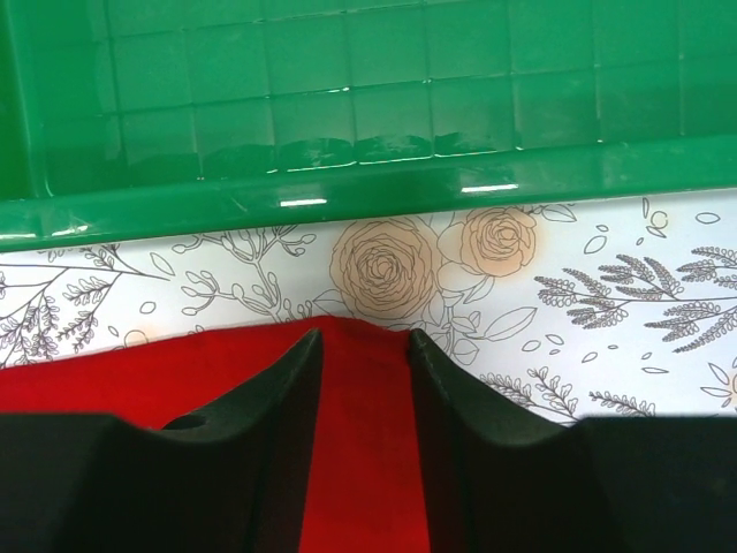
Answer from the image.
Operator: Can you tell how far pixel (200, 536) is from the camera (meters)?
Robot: 0.051 m
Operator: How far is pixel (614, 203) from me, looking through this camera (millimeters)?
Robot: 157 mm
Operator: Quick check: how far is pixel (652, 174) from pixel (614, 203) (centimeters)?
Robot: 6.7 cm
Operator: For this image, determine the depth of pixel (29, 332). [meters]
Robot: 0.169 m
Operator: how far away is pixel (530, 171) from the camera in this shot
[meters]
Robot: 0.097 m
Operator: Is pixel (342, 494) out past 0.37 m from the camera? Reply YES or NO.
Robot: NO
